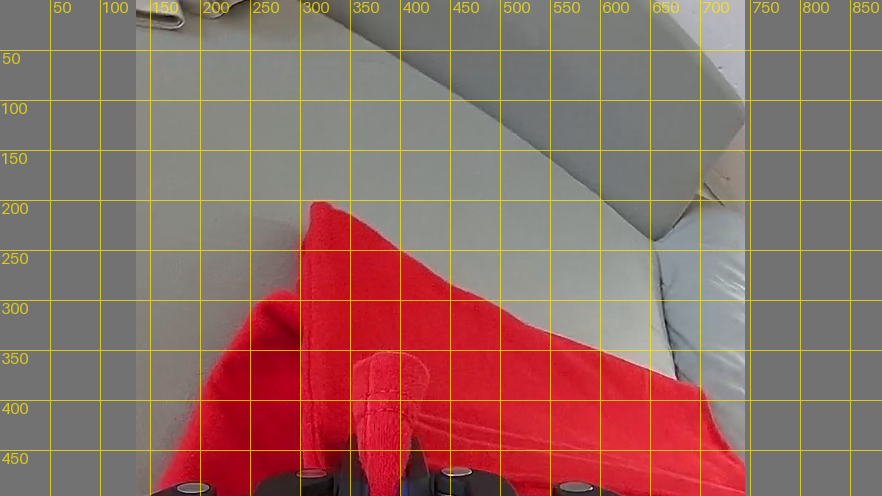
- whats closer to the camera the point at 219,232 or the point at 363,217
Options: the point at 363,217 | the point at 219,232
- the point at 219,232
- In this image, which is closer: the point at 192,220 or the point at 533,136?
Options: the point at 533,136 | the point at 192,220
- the point at 192,220
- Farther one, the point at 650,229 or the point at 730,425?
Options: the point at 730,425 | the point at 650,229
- the point at 650,229
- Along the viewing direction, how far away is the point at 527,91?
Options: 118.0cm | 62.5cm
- 62.5cm
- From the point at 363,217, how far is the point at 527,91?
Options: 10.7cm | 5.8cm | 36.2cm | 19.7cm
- 36.2cm
